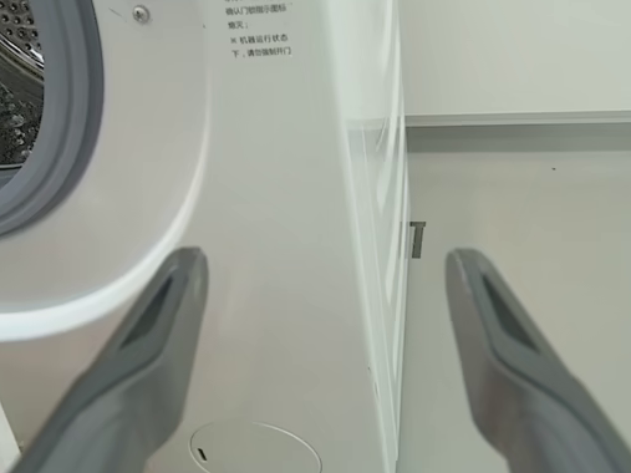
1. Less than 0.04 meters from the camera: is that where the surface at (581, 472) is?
No.
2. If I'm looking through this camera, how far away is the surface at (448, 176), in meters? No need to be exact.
0.95 meters.
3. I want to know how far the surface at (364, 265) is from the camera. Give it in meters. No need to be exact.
0.36 meters.
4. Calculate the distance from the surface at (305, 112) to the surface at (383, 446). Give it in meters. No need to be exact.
0.27 meters.
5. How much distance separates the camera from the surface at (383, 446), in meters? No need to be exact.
0.45 meters.
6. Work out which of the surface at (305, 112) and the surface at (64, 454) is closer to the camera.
The surface at (64, 454).
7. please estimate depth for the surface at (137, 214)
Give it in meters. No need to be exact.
0.36 meters.
